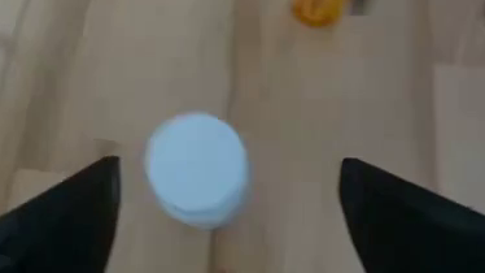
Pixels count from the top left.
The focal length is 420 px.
Say the depth of the white-capped bottle seen at (196,168). Roughly is fine. -> ~18 cm.
Ignore everything else; how wide is the white-capped bottle seen at (196,168)? Roughly is fine. -> ~4 cm.
